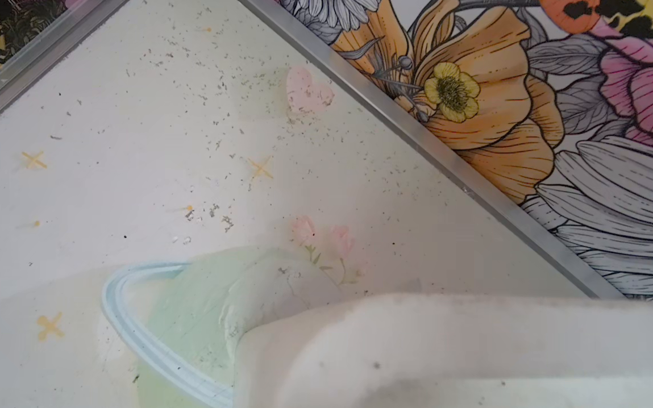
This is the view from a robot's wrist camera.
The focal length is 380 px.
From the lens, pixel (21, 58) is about 354 millimeters away.
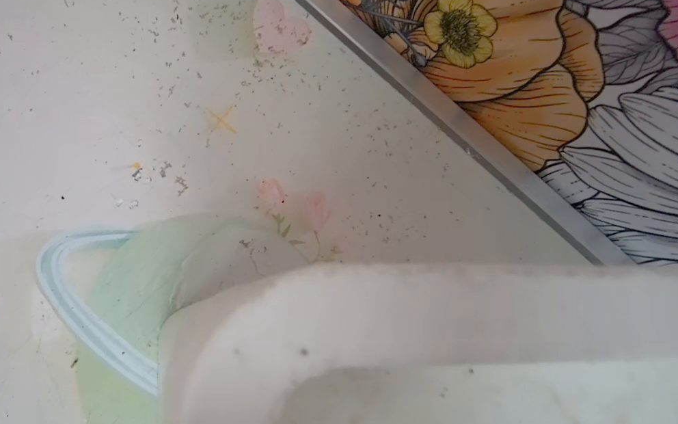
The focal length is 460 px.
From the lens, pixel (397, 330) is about 86 millimeters away.
